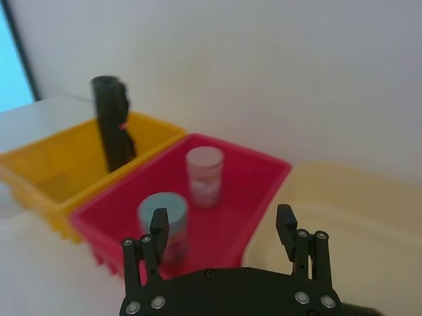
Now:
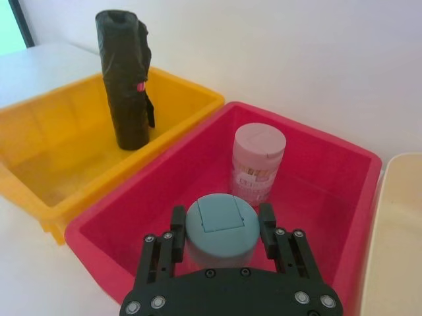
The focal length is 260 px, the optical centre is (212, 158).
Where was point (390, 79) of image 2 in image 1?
[300, 111]
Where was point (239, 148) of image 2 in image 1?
[188, 162]
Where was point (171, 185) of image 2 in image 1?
[144, 192]
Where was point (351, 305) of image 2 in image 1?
[244, 245]
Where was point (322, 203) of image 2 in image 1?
[258, 202]
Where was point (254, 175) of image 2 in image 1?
[202, 182]
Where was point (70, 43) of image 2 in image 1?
[70, 96]
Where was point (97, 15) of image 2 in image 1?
[92, 81]
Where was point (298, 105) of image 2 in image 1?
[245, 133]
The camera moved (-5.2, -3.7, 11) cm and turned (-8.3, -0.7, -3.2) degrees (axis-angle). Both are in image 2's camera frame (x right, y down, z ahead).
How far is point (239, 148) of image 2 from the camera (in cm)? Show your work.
In image 1: (188, 162)
Lens distortion: small
Corrected for the turn = (188, 162) rotated by (8.3, 0.7, 3.2) degrees = (192, 123)
Disparity in x = 192 - 239 = -47 px
Pixels from centre = 192 - 212 = -20 px
Depth = (focal length × move right - pixels from centre × move ahead) / disparity = (260 × (-5.2) - (-20) × 11) / (-47) = (-1352 - (-220)) / (-47) = -1132 / (-47) = 24.1 cm
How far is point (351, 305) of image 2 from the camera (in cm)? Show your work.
In image 1: (244, 245)
Lens distortion: small
Corrected for the turn = (244, 245) rotated by (8.3, 0.7, 3.2) degrees = (242, 207)
Disparity in x = 242 - 351 = -109 px
Pixels from centre = 242 - 212 = 30 px
Depth = (focal length × move right - pixels from centre × move ahead) / disparity = (260 × (-5.2) - 30 × 11) / (-109) = (-1352 - 330) / (-109) = -1682 / (-109) = 15.4 cm
